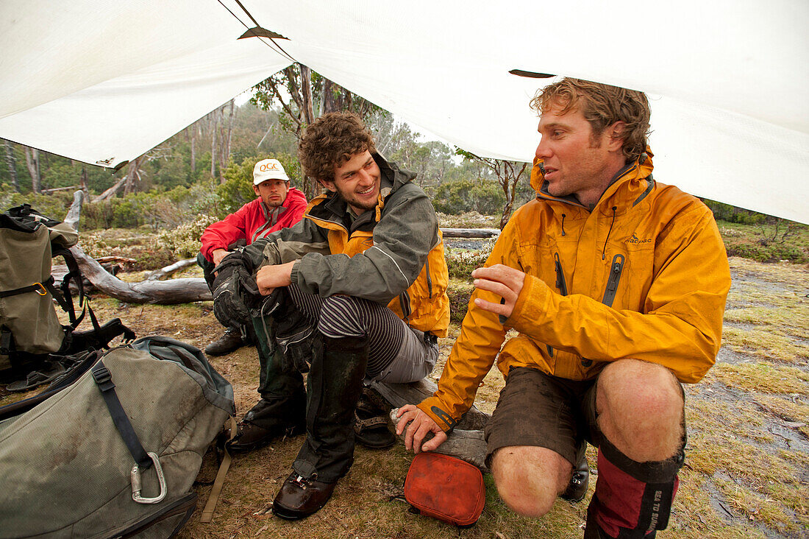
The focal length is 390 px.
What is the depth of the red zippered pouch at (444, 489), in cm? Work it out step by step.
Edge pixels: (406, 476), (485, 502)
Real span ≈ 33.3 cm
Apparent span = √((485 - 406)² + (502 - 476)²) = 83 px
Distance from the camera = focal length · real span / apparent span = 390 · 33.3 / 83 = 156.5 cm
